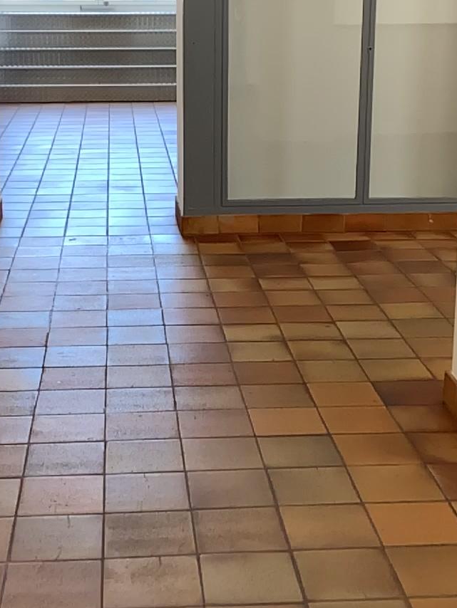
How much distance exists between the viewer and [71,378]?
424cm

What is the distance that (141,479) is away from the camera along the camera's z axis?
3480mm

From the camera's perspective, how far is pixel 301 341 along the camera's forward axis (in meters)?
4.68

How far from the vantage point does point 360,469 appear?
357 cm

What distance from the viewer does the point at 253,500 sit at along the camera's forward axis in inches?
132
